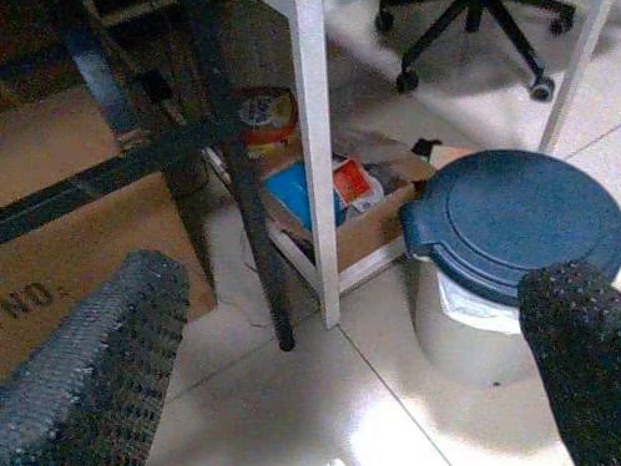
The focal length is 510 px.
### Is the rubbish bin at pixel x=514, y=223 more than 0.5 metres from where the picture was taken?
Yes

### Estimate depth: the spot at pixel x=612, y=418.
0.07 metres

### What's the z-distance of the white table leg at pixel x=311, y=130 from the camera?
0.60 metres

